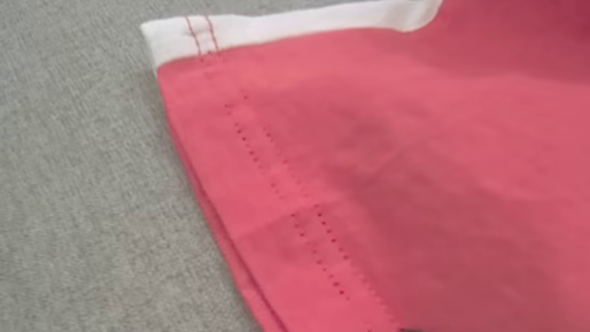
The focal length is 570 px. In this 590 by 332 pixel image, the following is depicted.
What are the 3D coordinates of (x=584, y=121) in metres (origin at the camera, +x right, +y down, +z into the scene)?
(0.053, -0.008, 0.111)

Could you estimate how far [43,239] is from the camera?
126 millimetres

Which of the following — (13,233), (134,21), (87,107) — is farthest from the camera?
(134,21)

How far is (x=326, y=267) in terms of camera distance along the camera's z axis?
0.111 meters

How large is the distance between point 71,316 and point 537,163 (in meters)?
0.094

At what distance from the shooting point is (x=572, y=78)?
12.6 cm

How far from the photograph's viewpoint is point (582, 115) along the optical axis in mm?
112

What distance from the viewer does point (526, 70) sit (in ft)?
0.435

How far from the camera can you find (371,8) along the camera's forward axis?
17.6 cm

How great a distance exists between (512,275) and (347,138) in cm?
4.7

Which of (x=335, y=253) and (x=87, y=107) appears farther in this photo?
(x=87, y=107)

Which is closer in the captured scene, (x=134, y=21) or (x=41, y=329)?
(x=41, y=329)

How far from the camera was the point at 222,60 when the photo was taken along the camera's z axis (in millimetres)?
156

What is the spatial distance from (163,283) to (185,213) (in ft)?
0.067

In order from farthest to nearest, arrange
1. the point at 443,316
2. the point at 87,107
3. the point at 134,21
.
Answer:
the point at 134,21 > the point at 87,107 > the point at 443,316

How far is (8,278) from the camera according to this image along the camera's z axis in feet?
0.388

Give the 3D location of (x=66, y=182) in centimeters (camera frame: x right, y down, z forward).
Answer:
(-5.6, 0.4, 13.9)

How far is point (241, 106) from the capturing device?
0.143m

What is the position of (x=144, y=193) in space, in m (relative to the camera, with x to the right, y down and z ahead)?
(-0.036, 0.006, 0.135)

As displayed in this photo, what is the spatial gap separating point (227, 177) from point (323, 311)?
4.1 cm

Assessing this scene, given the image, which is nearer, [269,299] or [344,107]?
[269,299]

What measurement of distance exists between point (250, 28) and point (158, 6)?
0.047 meters
